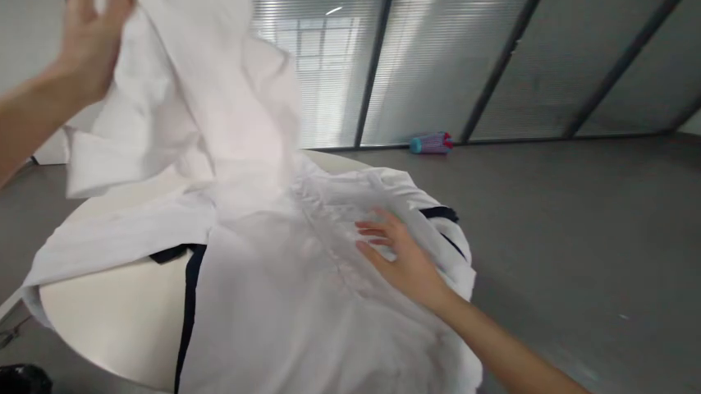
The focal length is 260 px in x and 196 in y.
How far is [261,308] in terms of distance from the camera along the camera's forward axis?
350 millimetres

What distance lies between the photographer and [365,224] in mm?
435

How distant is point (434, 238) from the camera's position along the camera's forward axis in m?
0.53

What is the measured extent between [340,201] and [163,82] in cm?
47.7

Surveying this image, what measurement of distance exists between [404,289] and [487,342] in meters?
0.08

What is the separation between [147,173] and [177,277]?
32.4 centimetres

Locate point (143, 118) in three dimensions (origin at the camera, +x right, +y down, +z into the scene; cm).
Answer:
(-14.9, -7.6, 14.9)

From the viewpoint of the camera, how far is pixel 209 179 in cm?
26.3

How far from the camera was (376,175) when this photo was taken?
2.373 feet

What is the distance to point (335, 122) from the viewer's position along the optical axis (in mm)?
6630

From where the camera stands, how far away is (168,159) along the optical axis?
0.17 meters

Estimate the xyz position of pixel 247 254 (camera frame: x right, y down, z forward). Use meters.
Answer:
(-0.165, 0.127, 0.421)

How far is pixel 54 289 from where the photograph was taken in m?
0.30

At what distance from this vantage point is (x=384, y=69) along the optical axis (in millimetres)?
2628

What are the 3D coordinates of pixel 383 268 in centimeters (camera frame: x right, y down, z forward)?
(3.3, 11.4, 37.8)

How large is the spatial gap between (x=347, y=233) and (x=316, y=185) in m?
0.18

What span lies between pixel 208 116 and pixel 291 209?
377 mm
